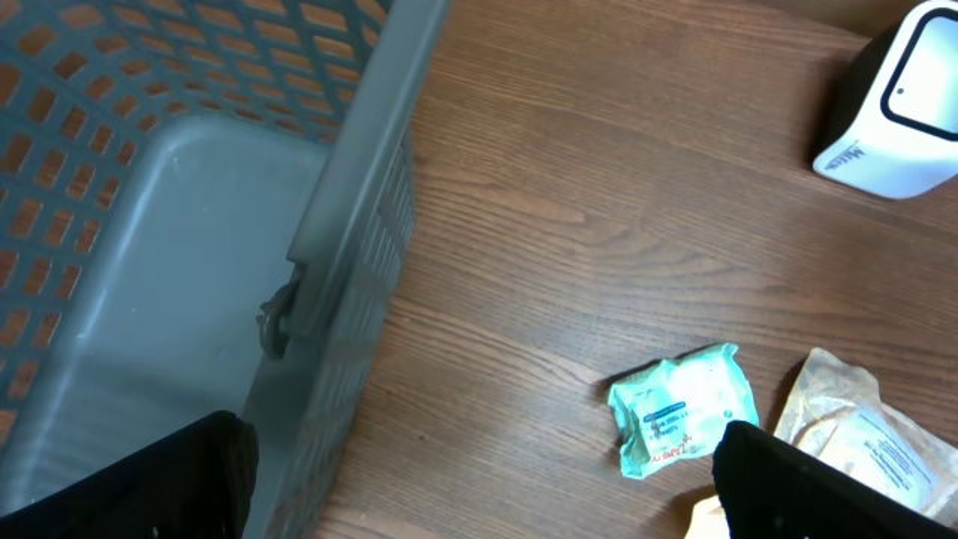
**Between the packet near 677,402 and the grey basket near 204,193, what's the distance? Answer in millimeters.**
Approx. 410 millimeters.

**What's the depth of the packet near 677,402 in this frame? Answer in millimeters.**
Approx. 366 millimeters.

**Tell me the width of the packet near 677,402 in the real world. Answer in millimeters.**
Approx. 104 millimeters.

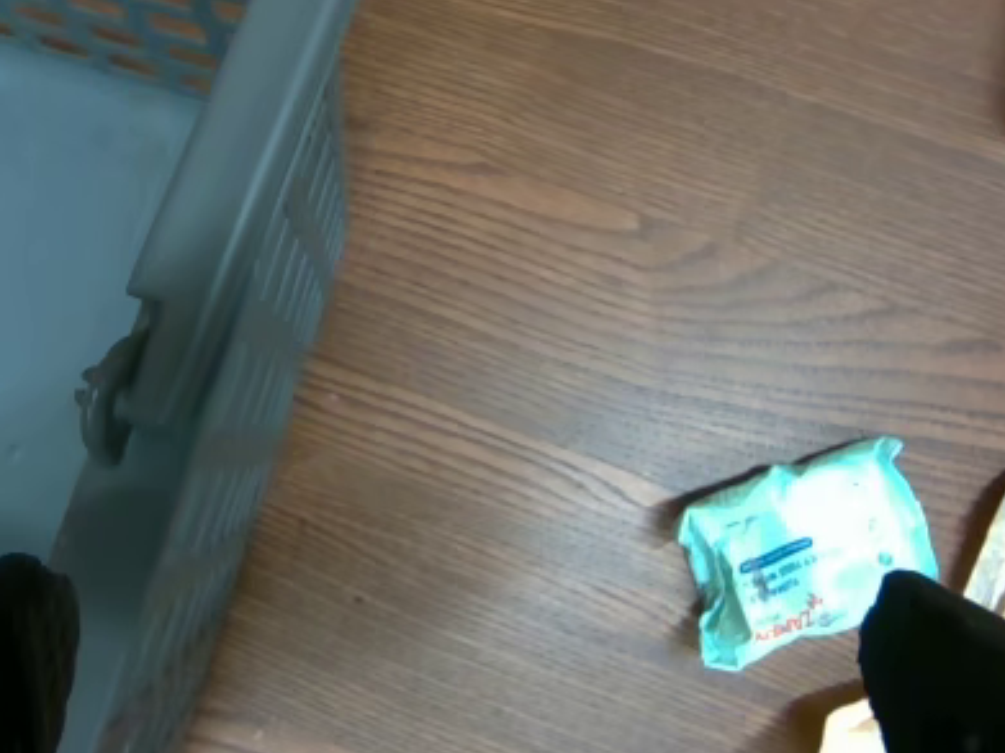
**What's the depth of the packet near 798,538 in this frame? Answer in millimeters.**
Approx. 366 millimeters.

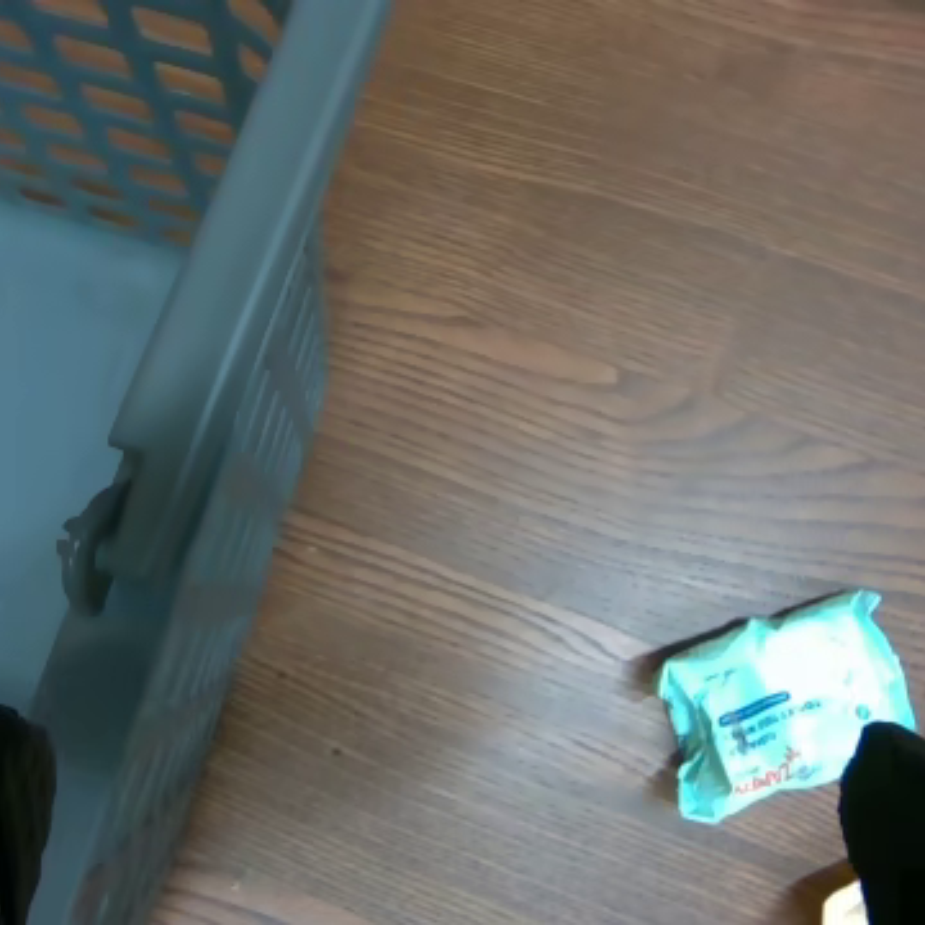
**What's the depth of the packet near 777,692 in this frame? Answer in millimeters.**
Approx. 366 millimeters.

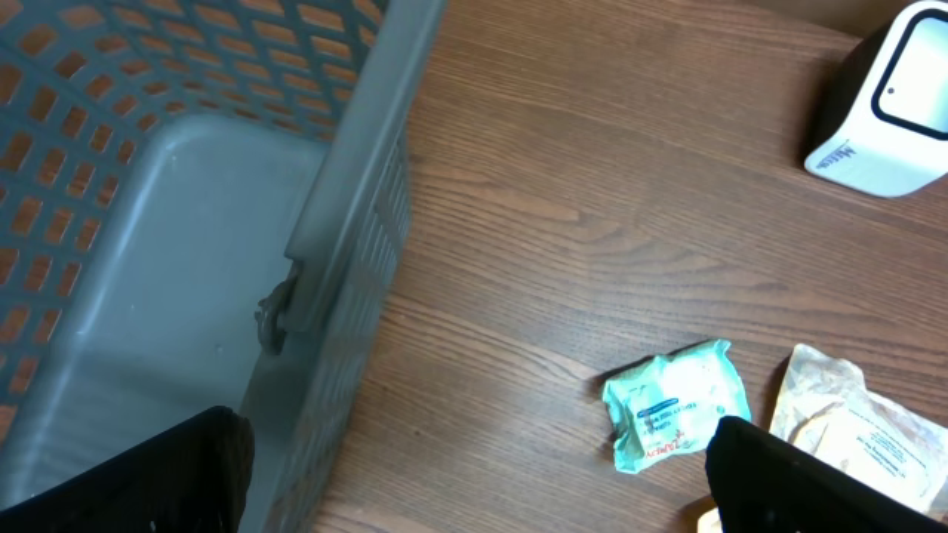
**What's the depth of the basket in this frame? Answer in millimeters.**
Approx. 402 millimeters.

